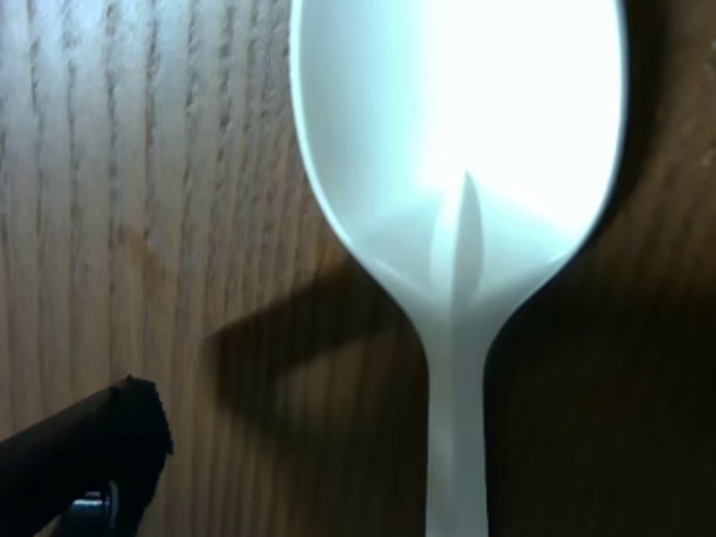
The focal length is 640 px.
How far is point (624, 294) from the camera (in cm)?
9.2
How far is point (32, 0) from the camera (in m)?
0.09
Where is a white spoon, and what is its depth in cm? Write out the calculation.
Position in the image: (460, 14)
Edge pixels: (314, 190), (607, 190)
Span in the image = 607 - 314 = 293 px
Physical span ~ 3.7 cm
Depth = focal length * physical span / span in the image = 640 * 3.7 / 293 = 8.1 cm
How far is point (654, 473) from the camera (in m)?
0.10
